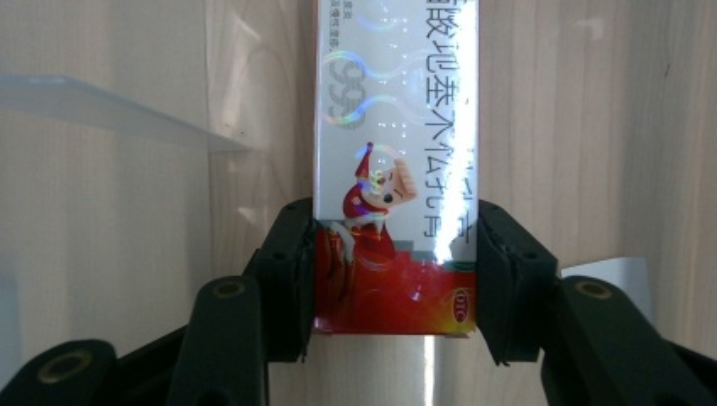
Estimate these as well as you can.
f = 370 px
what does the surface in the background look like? it's a pale surface with a light wood grain look.
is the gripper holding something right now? yes, it has a box pinched between its two fingers.
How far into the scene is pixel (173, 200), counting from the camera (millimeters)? 140 millimeters
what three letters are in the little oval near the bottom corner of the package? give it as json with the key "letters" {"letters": "OTC"}
